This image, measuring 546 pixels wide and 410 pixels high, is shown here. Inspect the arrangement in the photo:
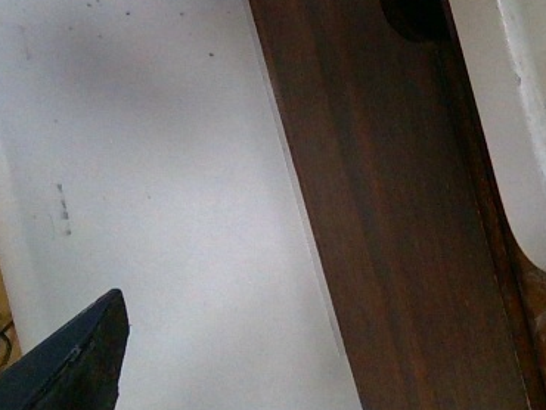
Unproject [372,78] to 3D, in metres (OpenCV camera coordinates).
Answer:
(0.035, -0.045, 0.205)

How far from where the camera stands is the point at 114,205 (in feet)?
0.810

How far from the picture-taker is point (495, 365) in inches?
7.38

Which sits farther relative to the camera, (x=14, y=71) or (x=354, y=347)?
(x=354, y=347)

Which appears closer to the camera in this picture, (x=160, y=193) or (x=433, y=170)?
(x=433, y=170)

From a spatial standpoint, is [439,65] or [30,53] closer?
[439,65]

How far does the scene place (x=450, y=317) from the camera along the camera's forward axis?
0.201m

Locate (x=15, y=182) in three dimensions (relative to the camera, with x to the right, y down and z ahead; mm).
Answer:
(-99, -9, 232)

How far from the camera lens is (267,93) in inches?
11.07

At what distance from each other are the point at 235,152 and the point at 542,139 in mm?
170

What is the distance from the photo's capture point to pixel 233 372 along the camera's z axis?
0.262 metres

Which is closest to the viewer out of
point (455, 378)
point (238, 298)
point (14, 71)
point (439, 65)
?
point (439, 65)

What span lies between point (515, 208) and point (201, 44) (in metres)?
0.183

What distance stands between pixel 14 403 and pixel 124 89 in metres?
0.196

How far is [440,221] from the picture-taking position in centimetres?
19.3

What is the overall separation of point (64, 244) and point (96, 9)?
0.328 feet

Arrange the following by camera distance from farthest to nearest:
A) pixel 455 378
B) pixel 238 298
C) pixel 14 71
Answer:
pixel 238 298 → pixel 14 71 → pixel 455 378

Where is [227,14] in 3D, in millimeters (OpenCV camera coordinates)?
(-21, -91, 277)

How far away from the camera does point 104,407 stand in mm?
94

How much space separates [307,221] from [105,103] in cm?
10.7

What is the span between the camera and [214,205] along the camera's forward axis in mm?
265

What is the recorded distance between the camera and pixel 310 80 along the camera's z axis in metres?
0.244

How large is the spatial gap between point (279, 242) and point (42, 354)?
0.646ft
